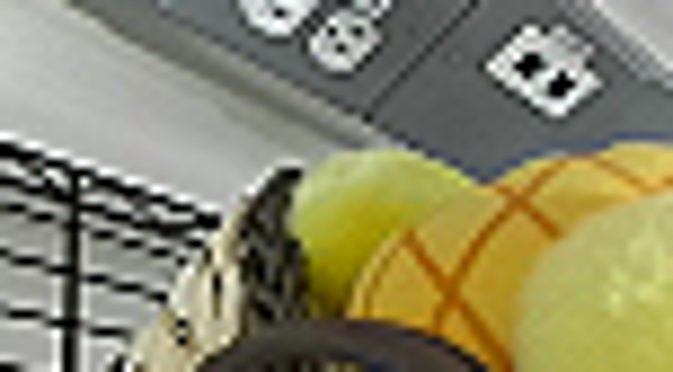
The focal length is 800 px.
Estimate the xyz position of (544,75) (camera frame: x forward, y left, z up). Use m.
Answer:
(0.457, -0.120, 0.063)

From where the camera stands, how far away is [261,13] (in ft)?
1.31

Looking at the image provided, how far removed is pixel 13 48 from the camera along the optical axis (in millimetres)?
445

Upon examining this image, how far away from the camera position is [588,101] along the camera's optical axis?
47.6 centimetres

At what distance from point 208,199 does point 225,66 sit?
0.366ft

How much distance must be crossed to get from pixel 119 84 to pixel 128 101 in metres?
0.01

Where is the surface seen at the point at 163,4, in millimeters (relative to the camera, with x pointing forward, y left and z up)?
(388, 80, 84)

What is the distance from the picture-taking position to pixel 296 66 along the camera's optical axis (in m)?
0.43

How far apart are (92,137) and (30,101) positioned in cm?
4.1

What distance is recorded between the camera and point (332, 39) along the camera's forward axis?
1.372ft

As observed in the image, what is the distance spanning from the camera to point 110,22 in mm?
443

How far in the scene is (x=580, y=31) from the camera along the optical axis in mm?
441

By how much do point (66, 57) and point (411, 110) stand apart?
0.634ft

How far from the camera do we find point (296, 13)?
40.3 centimetres

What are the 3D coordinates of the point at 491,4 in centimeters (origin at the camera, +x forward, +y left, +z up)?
(42.1, -8.1, 9.4)

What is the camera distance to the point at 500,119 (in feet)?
1.57
